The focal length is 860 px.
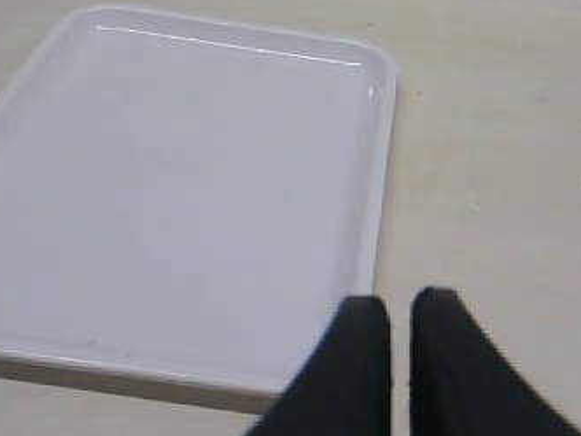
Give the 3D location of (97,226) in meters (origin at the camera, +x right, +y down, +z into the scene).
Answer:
(-0.085, 0.003, 0.394)

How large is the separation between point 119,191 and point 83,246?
0.038m

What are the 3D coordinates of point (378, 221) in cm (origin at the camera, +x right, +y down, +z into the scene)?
(4.1, 0.2, 39.6)

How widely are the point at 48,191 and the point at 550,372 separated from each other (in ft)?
0.777

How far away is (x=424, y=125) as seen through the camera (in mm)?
471

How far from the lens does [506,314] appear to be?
36.8 centimetres

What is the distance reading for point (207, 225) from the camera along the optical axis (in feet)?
1.312

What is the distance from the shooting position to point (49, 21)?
533 millimetres

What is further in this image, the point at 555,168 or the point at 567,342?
the point at 555,168

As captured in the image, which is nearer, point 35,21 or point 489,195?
point 489,195

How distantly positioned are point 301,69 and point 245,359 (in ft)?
0.722

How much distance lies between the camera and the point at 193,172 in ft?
1.406

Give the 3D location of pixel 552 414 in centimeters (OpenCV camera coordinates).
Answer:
(2.5, 1.9, 8.2)

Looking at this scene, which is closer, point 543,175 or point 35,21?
point 543,175

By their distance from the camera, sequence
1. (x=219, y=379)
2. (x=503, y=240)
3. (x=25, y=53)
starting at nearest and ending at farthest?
(x=219, y=379) → (x=503, y=240) → (x=25, y=53)

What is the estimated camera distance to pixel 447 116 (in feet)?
1.574

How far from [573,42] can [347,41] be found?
6.31 inches

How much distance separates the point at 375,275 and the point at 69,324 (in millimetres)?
128

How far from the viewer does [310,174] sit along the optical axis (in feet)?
1.423

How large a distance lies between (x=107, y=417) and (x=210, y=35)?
26.7 cm

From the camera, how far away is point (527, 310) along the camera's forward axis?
0.371 meters

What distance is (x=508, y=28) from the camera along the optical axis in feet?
1.848

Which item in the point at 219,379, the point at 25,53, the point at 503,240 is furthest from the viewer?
the point at 25,53
